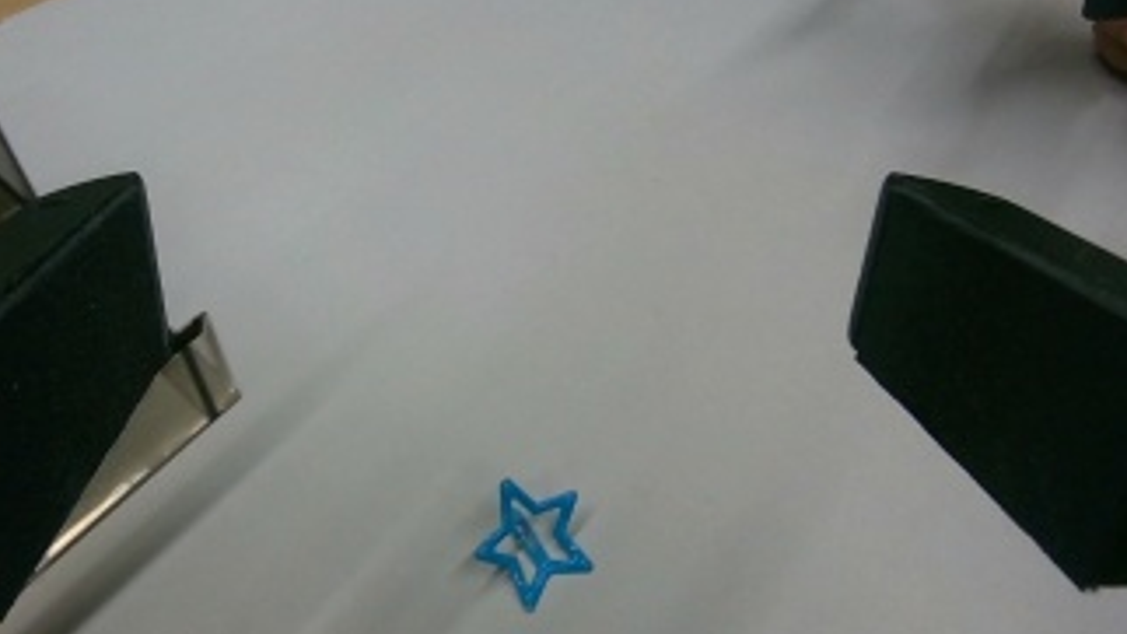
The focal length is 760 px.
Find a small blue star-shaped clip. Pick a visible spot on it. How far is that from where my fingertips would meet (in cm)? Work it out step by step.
Where the fingertips would meet: pixel (523, 252), depth ≈ 11.2 cm
Small blue star-shaped clip: pixel (519, 509), depth ≈ 20.9 cm
Ahead = object depth - fingertip depth = 20.9 - 11.2 = 9.7 cm
Right of the fingertips ≈ 0.8 cm
Down from the fingertips ≈ 7.2 cm
Straight-line distance = sqrt(ahead^2 + right^2 + down^2) = sqrt(9.7^2 + 0.8^2 + 7.2^2) = 12.1 cm
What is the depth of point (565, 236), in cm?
27.9
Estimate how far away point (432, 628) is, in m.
0.19
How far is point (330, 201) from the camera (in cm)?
30.0
